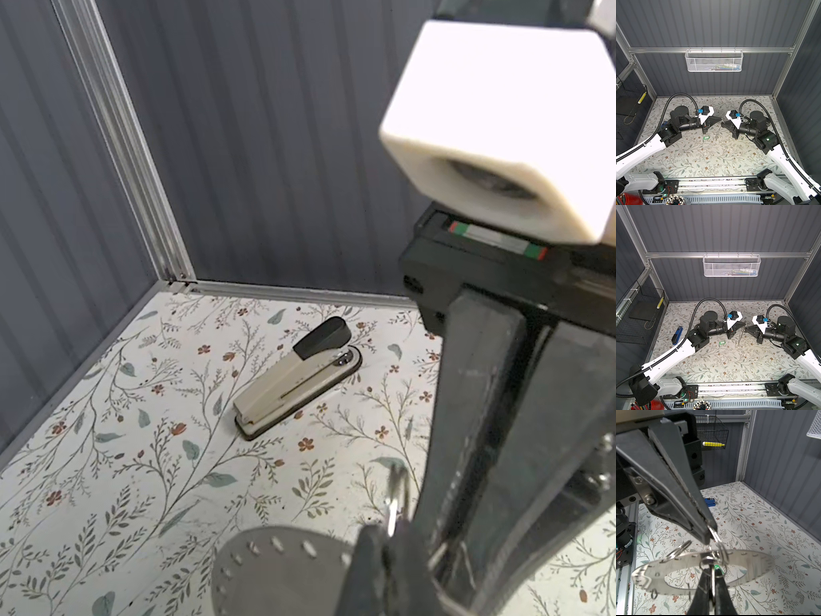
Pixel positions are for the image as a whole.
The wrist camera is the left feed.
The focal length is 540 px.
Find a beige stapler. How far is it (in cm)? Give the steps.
Position in the image: (293, 387)
Endpoints: (235, 421), (353, 336)
Size in pixels = √((353 − 235)² + (421 − 336)²) = 145 px
True size ≈ 15.0 cm
Distance from the camera = focal length × true size / size in pixels = 540 × 15.0 / 145 = 55.9 cm
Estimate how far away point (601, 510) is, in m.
0.15
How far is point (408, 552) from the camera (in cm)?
8.4
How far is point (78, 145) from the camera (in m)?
0.70
